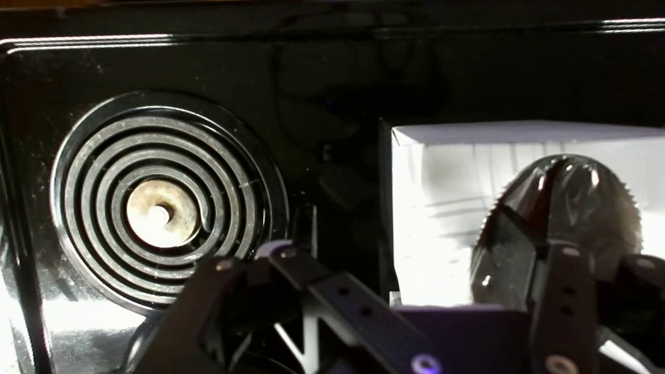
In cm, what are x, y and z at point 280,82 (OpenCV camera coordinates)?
(-4.0, -7.7, 27.7)

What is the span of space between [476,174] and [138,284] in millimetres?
280

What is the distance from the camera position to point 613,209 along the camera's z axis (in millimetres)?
151

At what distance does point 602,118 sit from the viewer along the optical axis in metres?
0.27

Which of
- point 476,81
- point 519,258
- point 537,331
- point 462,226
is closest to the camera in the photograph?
point 537,331

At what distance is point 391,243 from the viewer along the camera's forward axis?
11.70 inches

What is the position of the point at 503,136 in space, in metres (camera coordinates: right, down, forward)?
(0.076, -0.023, 0.172)

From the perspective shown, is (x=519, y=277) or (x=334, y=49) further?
(x=334, y=49)

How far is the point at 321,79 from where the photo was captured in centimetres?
27.5

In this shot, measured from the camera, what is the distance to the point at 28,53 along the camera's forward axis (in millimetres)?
281

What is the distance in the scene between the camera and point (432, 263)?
0.16m

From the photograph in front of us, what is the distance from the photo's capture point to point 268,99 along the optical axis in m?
0.28

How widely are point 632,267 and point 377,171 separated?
18.8 centimetres

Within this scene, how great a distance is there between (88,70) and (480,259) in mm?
296

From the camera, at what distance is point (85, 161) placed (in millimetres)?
289

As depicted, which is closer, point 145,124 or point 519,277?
point 519,277

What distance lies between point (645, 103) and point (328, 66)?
0.728 feet

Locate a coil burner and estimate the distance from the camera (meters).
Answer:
(161, 208), 0.290 meters
